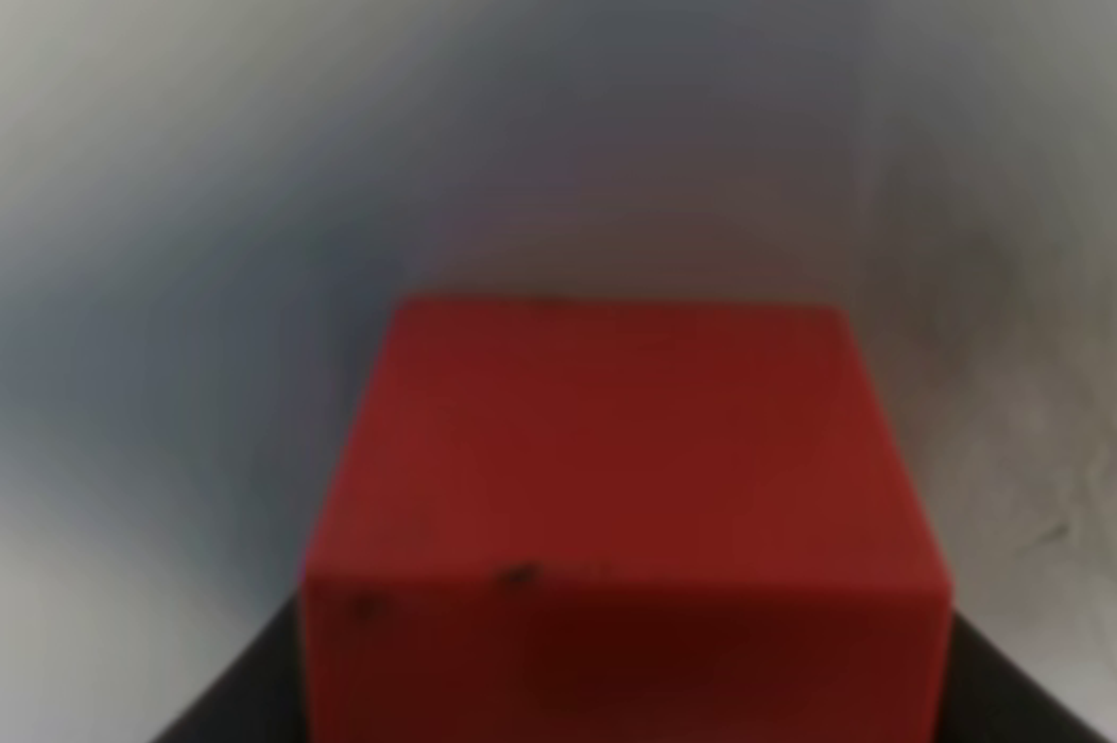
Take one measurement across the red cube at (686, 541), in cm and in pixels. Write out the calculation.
True size: about 4.2 cm
Edges: (313, 541), (931, 541)
Size in pixels = 931 - 313 = 618 px
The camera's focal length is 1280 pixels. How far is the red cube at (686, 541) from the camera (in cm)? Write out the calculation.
Distance from the camera = focal length * true size / size in pixels = 1280 * 4.2 / 618 = 8.7 cm
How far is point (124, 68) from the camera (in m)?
0.120
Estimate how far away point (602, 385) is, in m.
0.108
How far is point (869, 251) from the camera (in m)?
0.124
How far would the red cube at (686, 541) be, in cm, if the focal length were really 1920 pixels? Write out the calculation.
Distance from the camera = focal length * true size / size in pixels = 1920 * 4.2 / 618 = 13.0 cm
